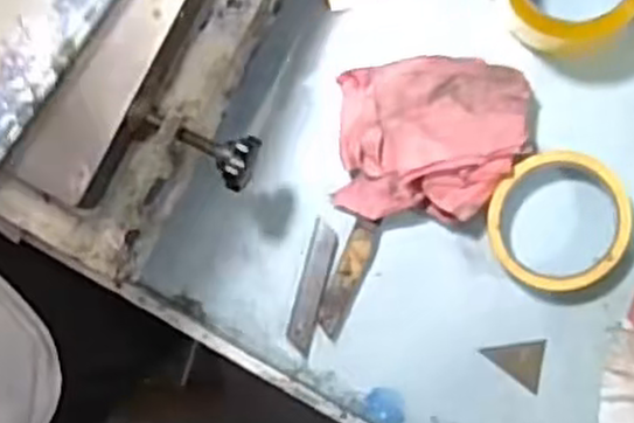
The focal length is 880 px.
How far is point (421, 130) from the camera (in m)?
0.589
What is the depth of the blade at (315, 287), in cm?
64.3
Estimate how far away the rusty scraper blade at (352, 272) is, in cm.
63.5
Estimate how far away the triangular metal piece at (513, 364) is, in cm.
62.6
